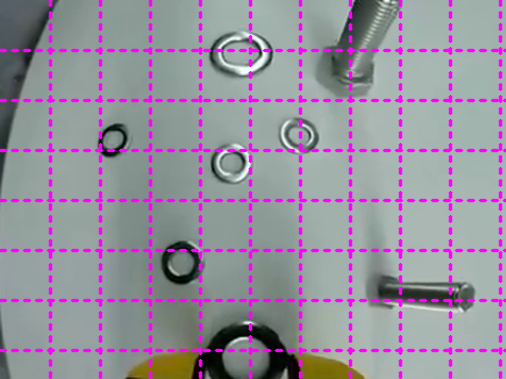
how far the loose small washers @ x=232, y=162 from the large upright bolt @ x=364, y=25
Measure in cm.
about 9.4 centimetres
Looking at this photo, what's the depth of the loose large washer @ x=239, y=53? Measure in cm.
about 15.0 centimetres
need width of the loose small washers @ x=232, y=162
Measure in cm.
about 1.9 centimetres
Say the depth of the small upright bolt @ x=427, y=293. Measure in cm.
about 8.6 centimetres
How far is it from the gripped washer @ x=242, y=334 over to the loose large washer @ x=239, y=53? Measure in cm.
about 15.0 centimetres
